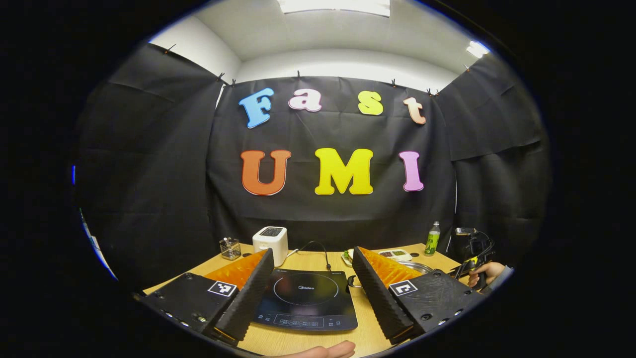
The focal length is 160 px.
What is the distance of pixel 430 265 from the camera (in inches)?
17.91

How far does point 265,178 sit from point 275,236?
1.351 feet

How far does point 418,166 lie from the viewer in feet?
2.771

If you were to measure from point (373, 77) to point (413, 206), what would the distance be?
1214 mm

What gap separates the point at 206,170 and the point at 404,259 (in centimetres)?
121.4

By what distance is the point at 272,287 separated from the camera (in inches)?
14.61

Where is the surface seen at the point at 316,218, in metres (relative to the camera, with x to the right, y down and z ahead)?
(0.002, 0.233, 0.860)

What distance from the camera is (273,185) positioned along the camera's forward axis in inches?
34.35

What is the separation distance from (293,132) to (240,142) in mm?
338

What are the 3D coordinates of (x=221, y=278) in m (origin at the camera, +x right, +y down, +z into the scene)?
(-0.066, 0.077, 0.076)

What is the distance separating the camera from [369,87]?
3.042 ft

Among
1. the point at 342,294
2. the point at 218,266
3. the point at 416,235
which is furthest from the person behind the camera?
the point at 416,235

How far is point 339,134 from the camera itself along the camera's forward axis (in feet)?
2.959

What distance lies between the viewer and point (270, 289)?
0.358m

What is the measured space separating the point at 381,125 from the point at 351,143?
0.262 meters

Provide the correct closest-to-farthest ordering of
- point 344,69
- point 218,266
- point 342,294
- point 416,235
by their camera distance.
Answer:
point 342,294 → point 218,266 → point 416,235 → point 344,69

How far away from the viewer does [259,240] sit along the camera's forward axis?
0.547 metres

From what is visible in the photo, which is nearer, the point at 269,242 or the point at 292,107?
the point at 269,242

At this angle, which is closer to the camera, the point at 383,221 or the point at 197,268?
the point at 197,268

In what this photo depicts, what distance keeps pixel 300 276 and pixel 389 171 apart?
773 mm

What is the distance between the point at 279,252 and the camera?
22.30 inches

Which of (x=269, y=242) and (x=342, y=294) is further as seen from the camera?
(x=269, y=242)

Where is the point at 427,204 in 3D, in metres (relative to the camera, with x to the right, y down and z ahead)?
(0.693, 0.159, 0.807)
